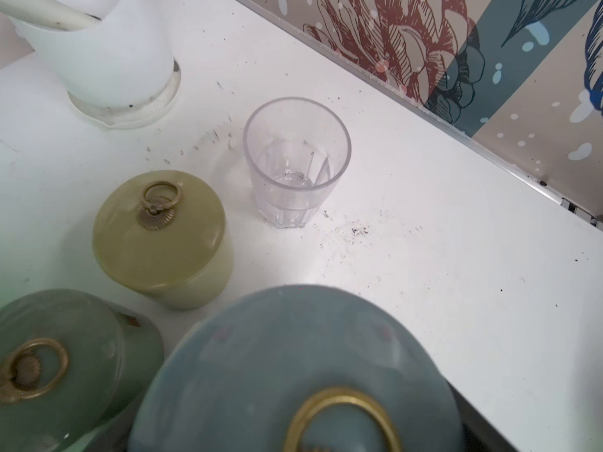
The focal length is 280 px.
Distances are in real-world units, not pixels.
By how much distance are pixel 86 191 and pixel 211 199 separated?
6.69 inches

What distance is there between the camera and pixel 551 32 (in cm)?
29.9

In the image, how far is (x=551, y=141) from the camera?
37.2cm

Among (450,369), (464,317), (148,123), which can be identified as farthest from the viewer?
(148,123)

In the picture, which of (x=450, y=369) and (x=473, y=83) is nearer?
(x=450, y=369)

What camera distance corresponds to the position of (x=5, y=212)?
0.816ft

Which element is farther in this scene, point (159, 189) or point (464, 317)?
point (464, 317)

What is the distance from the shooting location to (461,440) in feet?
0.220

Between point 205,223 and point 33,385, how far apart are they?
10.7 cm

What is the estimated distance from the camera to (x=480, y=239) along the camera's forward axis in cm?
30.6

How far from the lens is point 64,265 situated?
9.38 inches

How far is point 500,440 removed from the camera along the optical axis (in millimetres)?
65

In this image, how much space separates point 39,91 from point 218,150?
20.9cm

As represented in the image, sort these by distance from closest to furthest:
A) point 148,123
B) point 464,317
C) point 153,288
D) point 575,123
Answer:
point 153,288, point 464,317, point 148,123, point 575,123

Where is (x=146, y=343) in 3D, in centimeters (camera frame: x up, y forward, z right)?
(-7.4, 18.6, -10.5)

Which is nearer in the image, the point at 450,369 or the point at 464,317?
the point at 450,369

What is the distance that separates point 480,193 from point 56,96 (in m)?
0.496

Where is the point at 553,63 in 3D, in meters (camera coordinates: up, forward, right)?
(0.174, 0.315, 0.288)

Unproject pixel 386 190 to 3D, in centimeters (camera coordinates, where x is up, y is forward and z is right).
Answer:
(3.8, 31.4, 9.6)

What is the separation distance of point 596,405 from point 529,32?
0.361 meters

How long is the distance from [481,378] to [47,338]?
1.045 feet

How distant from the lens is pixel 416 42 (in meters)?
0.381

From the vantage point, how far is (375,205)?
0.997 ft
